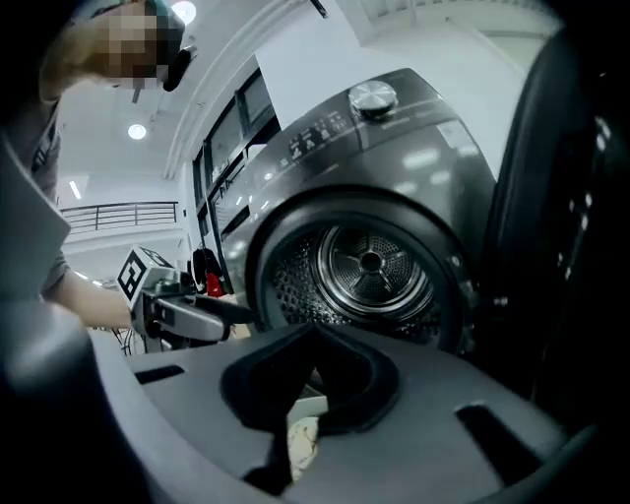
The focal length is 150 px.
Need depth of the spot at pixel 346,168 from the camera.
About 187 millimetres from the camera.
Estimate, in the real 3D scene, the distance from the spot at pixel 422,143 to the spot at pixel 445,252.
I get 141 millimetres.
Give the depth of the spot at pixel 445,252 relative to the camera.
Approximately 153 millimetres.
